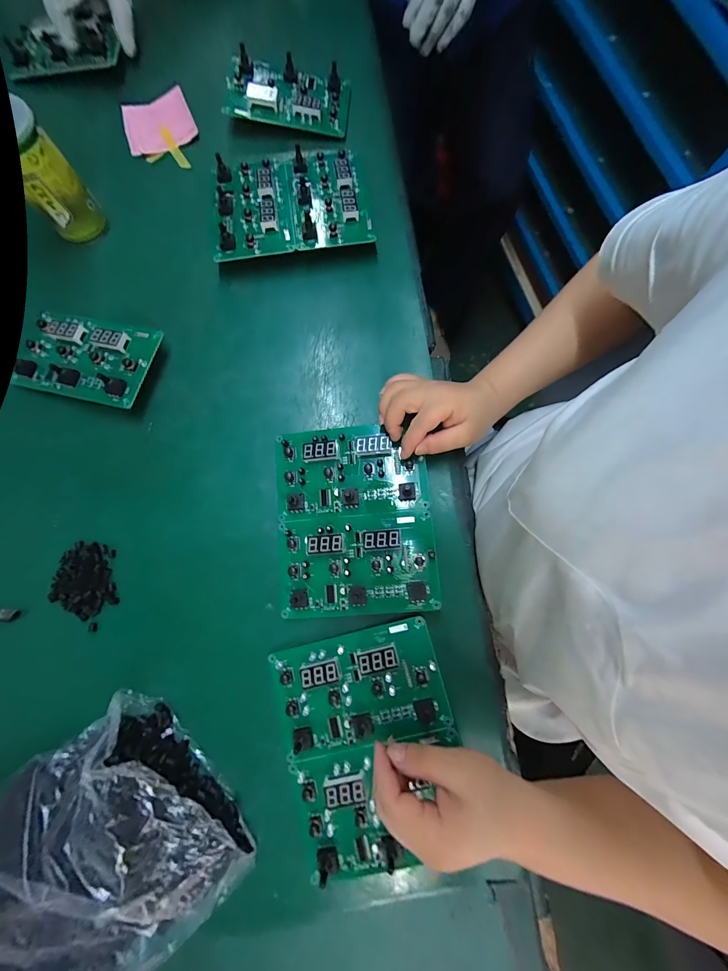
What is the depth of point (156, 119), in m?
0.464
